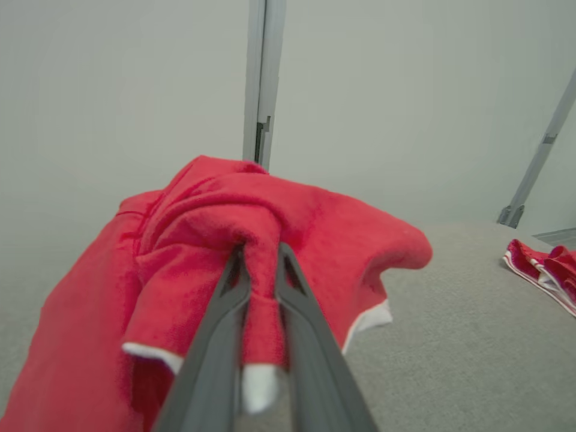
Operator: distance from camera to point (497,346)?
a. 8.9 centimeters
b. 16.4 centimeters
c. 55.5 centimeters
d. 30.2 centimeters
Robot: d
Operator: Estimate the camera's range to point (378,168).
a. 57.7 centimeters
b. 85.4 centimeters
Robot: b
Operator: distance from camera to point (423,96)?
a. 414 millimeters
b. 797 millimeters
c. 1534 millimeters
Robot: b
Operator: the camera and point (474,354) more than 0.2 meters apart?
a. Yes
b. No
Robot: a
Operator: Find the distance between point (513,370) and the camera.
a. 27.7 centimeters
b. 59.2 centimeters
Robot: a
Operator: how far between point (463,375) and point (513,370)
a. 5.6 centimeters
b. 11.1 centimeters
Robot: a
